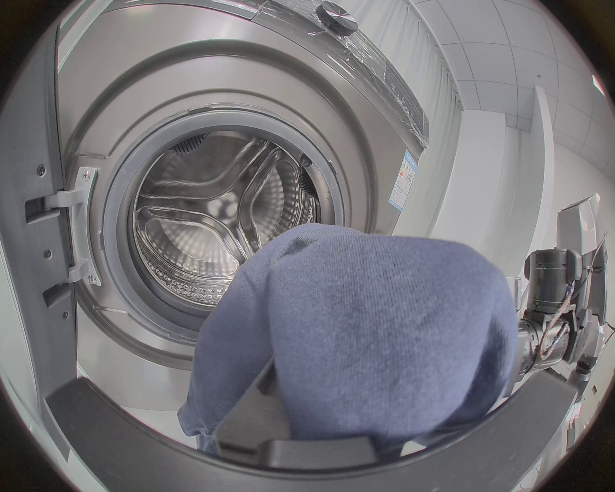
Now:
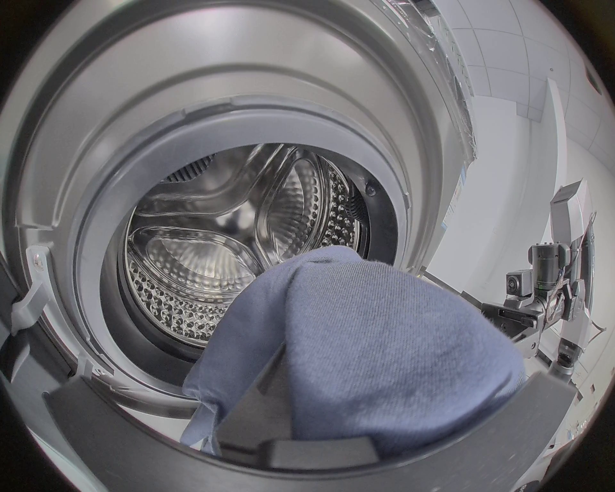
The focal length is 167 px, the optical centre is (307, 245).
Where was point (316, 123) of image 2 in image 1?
[251, 115]
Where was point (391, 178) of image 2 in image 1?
[312, 148]
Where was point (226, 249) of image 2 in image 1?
[214, 232]
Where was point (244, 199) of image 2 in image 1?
[230, 189]
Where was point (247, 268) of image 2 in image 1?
[231, 253]
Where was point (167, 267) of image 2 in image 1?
[161, 249]
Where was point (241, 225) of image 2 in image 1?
[227, 212]
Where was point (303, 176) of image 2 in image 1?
[286, 177]
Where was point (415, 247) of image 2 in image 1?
[362, 217]
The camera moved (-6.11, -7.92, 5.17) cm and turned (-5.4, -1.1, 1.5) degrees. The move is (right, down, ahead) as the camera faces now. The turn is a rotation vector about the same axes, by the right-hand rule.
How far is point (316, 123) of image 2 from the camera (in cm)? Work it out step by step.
Match in image 1: (251, 115)
Lens distortion: too large to triangulate
Depth by eye ≈ 7.1 cm
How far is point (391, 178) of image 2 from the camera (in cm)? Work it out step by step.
Match in image 1: (312, 148)
Lens distortion: too large to triangulate
Depth by eye ≈ 11.8 cm
